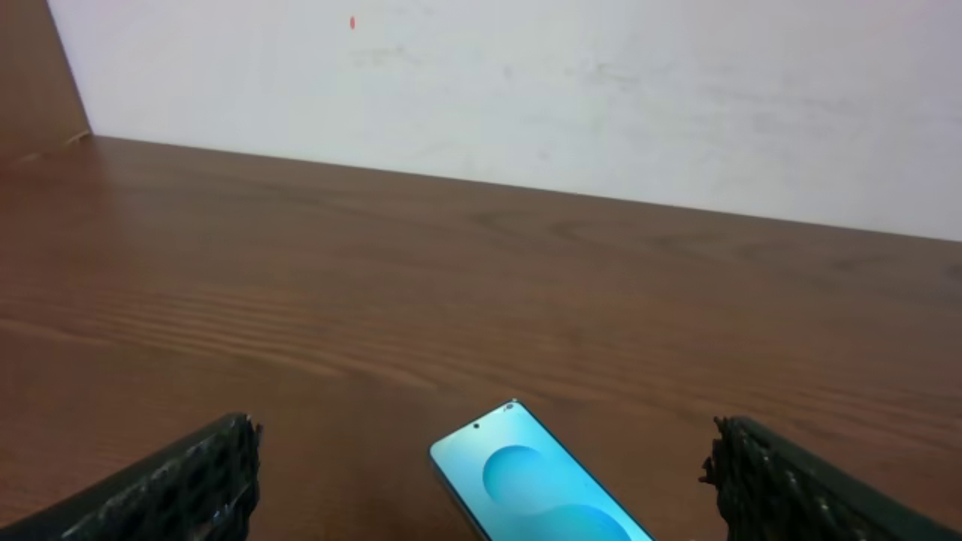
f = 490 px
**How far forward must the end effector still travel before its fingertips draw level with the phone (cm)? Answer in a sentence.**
Looking down the gripper's axis, the fingertips are behind the phone by 10.6 centimetres.

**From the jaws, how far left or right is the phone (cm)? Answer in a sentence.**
For the fingers to line up with the phone, the hand should shift 2.4 centimetres to the right.

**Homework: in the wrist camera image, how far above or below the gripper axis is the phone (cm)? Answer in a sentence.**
The up/down move of the end effector in its own frame that lines it up with the phone is 14.5 centimetres down.

